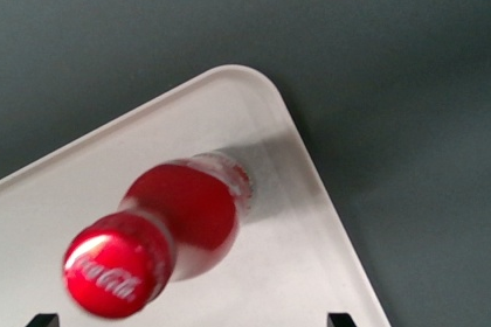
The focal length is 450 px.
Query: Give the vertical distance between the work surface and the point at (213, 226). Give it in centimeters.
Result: 11.6
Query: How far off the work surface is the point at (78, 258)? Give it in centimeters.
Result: 16.9
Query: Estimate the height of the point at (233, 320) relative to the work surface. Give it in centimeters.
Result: 0.0
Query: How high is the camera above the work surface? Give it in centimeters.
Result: 29.3
